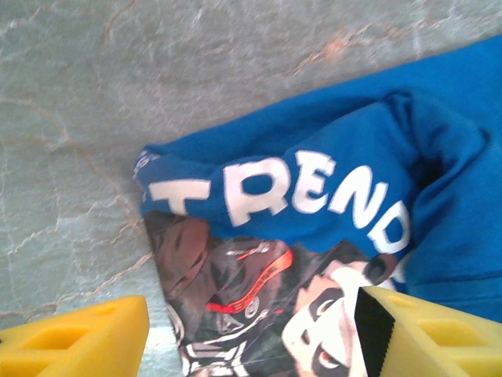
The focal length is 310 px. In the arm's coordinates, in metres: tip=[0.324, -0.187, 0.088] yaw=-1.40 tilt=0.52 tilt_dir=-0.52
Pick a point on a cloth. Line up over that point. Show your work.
Cloth: pixel (379, 165)
Where the gripper would land: (215, 259)
Offset right in the picture ≈ 0.084 m
Offset up in the picture ≈ 0.041 m
Picture right, in the arm's axes = (cos(yaw), sin(yaw)) = (cos(-1.40), sin(-1.40)) = (0.170, -0.985)
Picture up, in the arm's axes = (-sin(yaw), cos(yaw)) = (0.985, 0.170)
Move = offset right × picture right + offset up × picture up = 0.084 × (0.170, -0.985) + 0.041 × (0.985, 0.170) = (0.055, -0.076) m
Target = tip + move = (0.324, -0.187) + (0.055, -0.076) = (0.379, -0.263) m
Length of the move = √(0.055² + (-0.076)²) = 0.094 m
Already lined up (within 0.02 m)? 0.094 ≥ 0.02, so no
